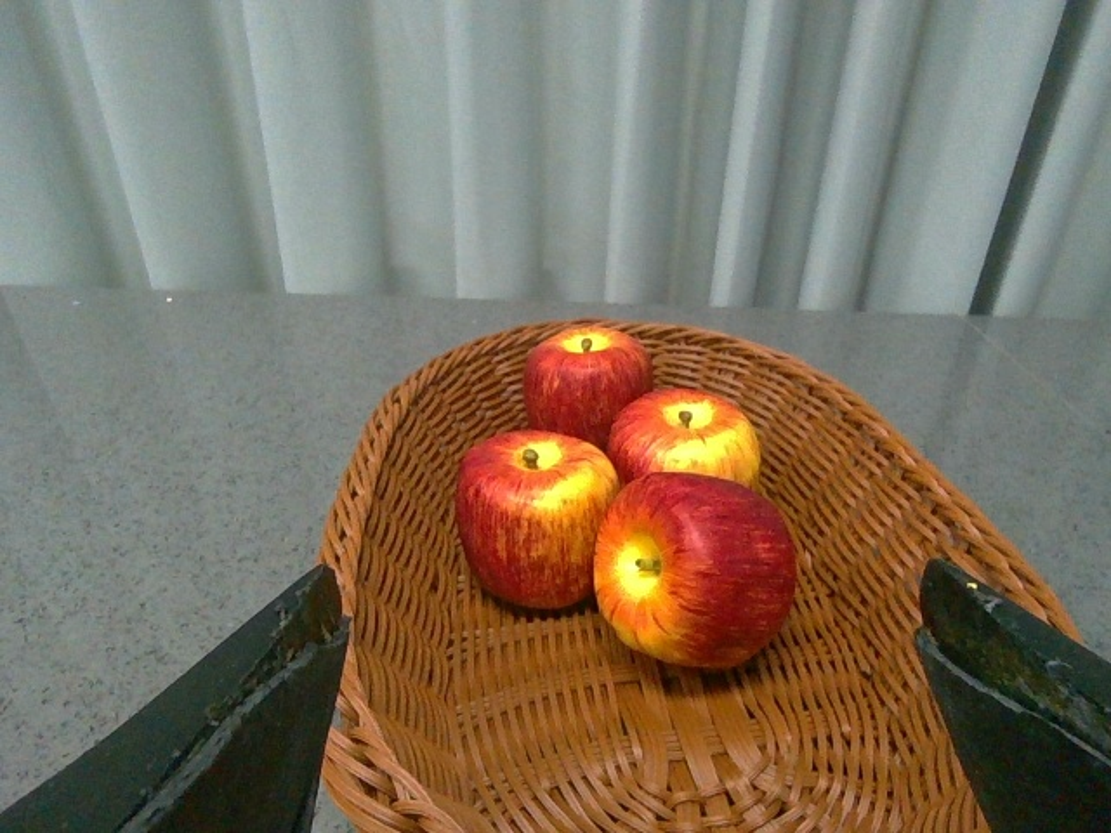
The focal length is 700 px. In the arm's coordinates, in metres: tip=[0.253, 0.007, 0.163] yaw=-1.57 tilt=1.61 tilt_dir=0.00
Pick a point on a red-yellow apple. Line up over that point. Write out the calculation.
Red-yellow apple: at (696, 550)
Spot straight below the gripper: below the image
Error right in the image ≈ 0.039 m
Error up in the image ≈ 0.098 m
Image right, in the arm's axes = (cos(yaw), sin(yaw)) = (cos(-1.57), sin(-1.57)) = (0.001, -1.000)
Image up, in the arm's axes = (-sin(yaw), cos(yaw)) = (1.000, 0.001)
Move = error right · image right + error up · image up = 0.039 · (0.001, -1.000) + 0.098 · (1.000, 0.001) = (0.098, -0.039) m
New position = tip + move = (0.253, 0.007) + (0.098, -0.039) = (0.351, -0.032) m
Distance to move = √(0.098² + (-0.039)²) = 0.105 m
Lined up before the move (within 0.02 m)? 0.105 ≥ 0.02, so no
